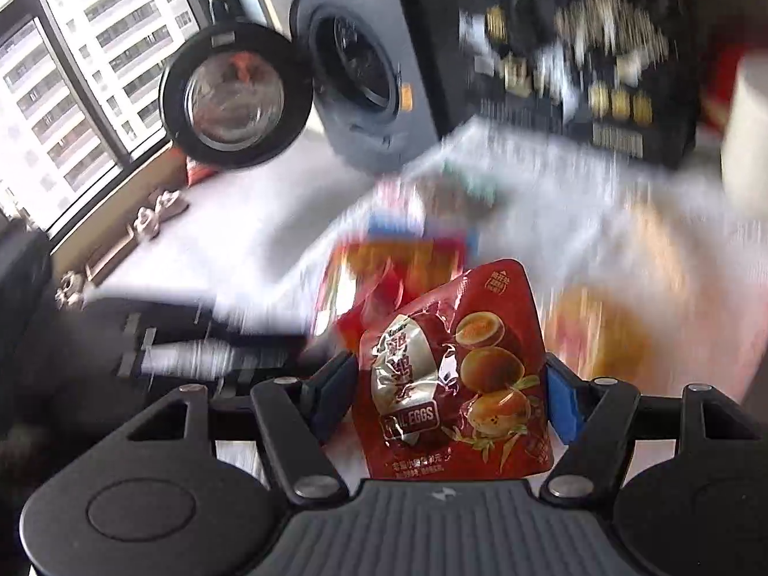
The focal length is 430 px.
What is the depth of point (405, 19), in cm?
74.5
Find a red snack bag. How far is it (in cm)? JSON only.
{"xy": [450, 398], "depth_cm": 12.1}
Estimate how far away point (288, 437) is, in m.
0.068
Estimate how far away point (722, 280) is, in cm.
24.4
